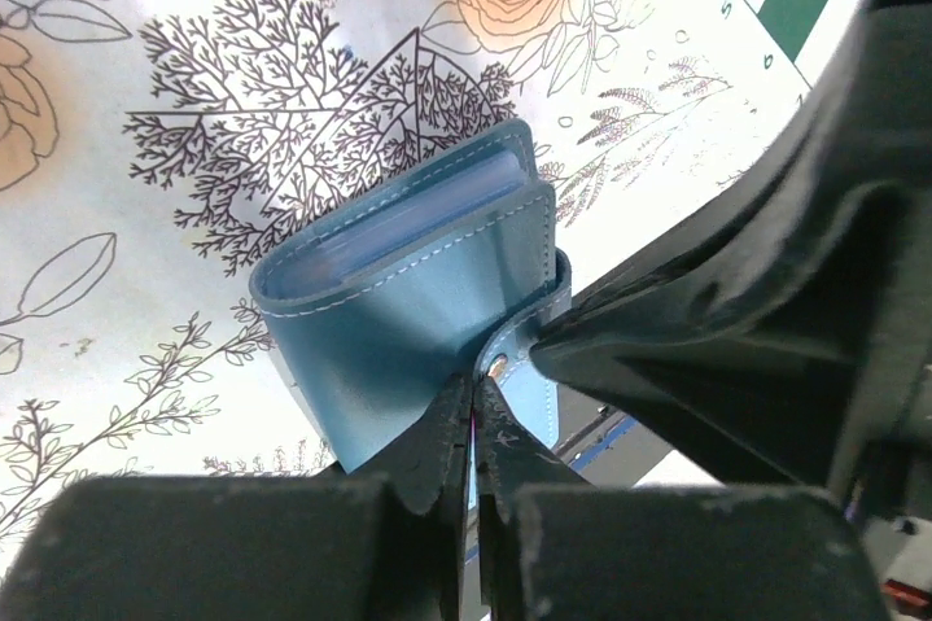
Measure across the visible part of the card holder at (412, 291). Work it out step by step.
True span ≈ 7.3 cm
Edges: (300, 389), (569, 264)
Span in pixels = √((569 - 300)² + (389 - 264)²) = 297 px
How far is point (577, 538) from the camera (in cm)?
3.2
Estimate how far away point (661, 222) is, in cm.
20.2
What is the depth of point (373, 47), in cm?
11.2
